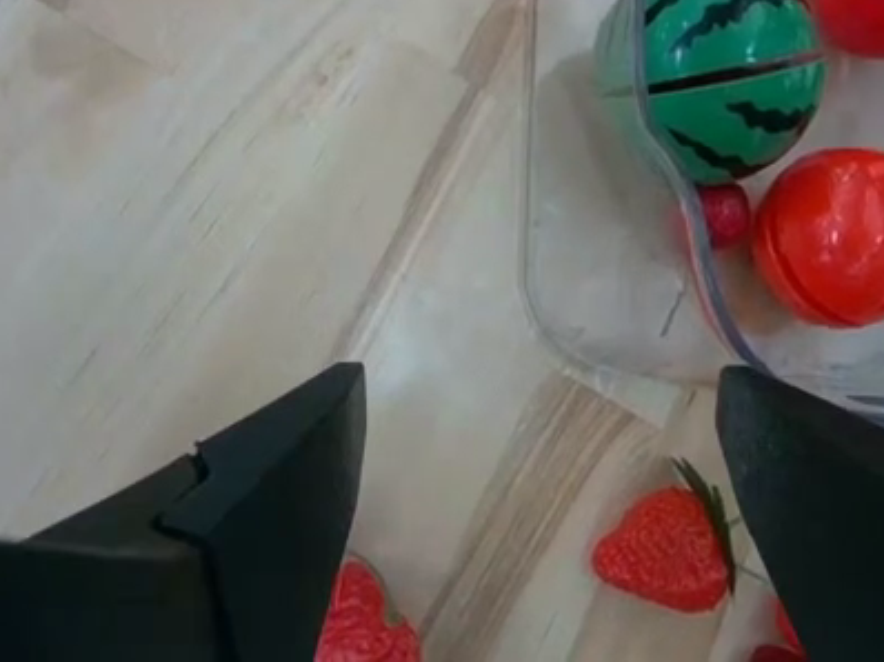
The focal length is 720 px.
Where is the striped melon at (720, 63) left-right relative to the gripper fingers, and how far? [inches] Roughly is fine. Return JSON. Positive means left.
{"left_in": -2}
